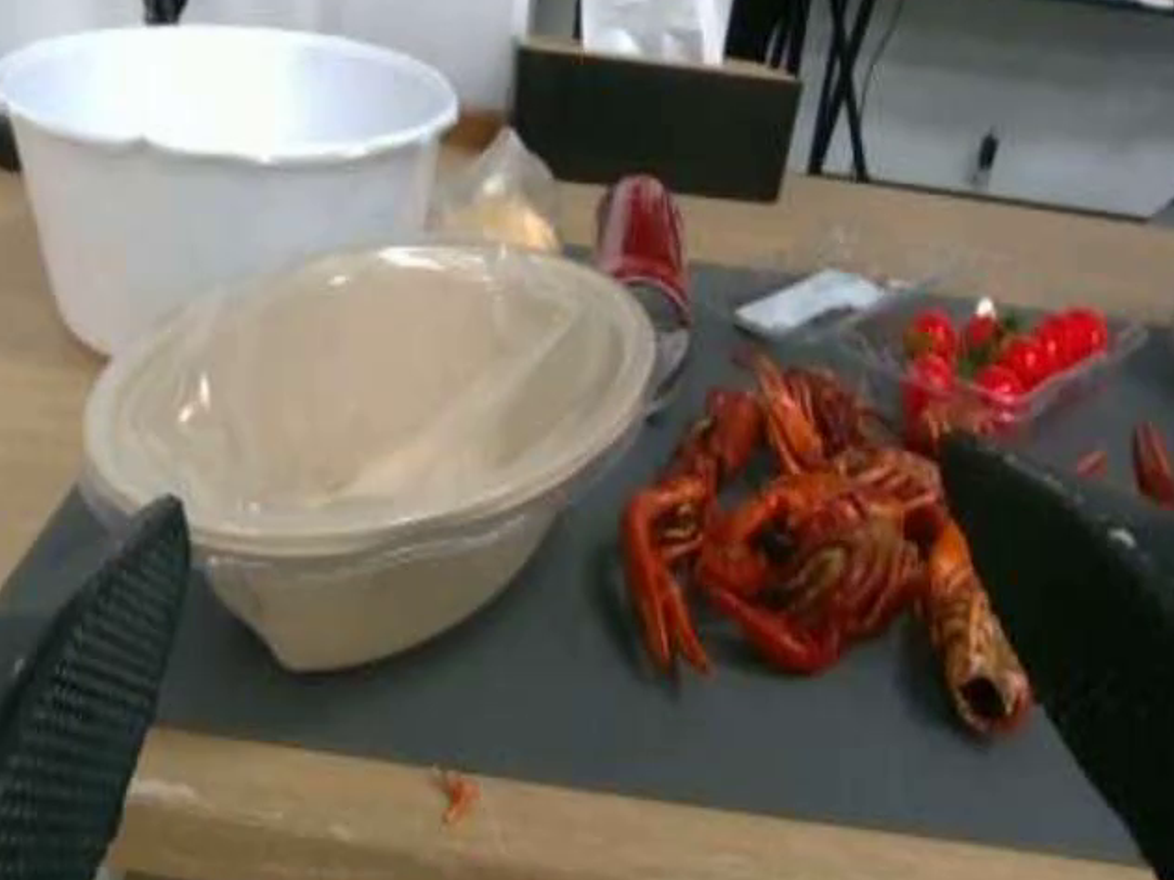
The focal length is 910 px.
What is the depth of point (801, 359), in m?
0.482
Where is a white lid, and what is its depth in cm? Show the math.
Position in the image: (344, 403)
Endpoints: (87, 462), (650, 331)
Size in the image = √((650 - 87)² + (462 - 331)²) = 578 px
Physical size ≈ 19.6 cm
Distance = focal length · physical size / size in the image = 910 · 19.6 / 578 = 30.9 cm
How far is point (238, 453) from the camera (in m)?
0.271
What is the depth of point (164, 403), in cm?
27.2
